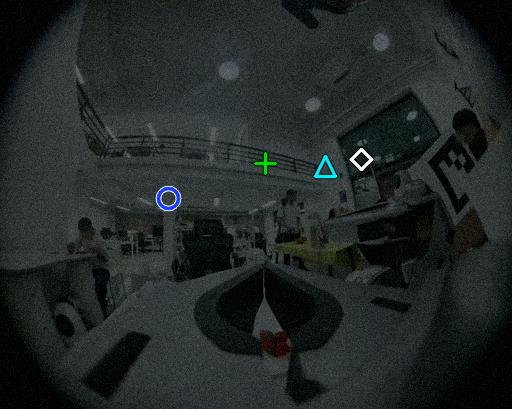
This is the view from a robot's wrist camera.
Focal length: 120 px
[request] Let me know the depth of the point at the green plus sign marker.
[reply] 406 cm
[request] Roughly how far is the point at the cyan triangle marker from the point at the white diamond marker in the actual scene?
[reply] 158 cm
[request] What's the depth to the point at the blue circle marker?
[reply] 245 cm
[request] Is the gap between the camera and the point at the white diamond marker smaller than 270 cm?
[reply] No
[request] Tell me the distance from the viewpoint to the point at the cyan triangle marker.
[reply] 488 cm
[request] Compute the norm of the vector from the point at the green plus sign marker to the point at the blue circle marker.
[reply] 313 cm
